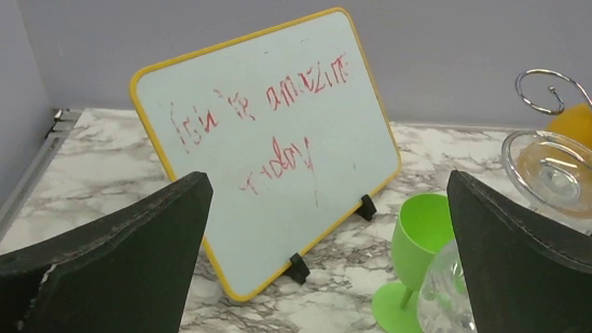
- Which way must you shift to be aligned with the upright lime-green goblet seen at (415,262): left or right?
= right
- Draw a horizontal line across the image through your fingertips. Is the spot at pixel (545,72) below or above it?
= above
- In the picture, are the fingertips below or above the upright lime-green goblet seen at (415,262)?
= above
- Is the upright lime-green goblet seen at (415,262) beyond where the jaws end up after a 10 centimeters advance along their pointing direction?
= no
